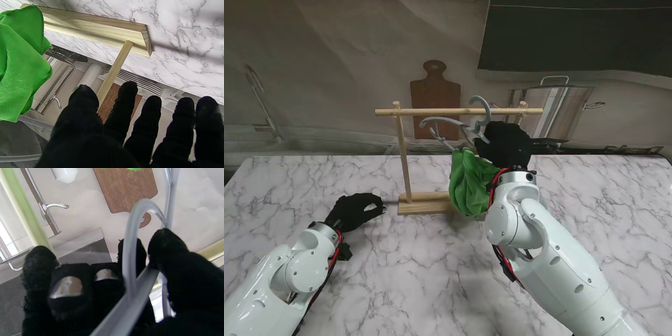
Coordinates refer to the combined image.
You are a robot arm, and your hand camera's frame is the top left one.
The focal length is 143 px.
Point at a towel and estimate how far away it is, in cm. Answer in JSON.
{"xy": [2, 63], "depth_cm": 22.0}
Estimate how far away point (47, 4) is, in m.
0.30
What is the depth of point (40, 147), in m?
0.50
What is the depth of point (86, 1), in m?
0.23
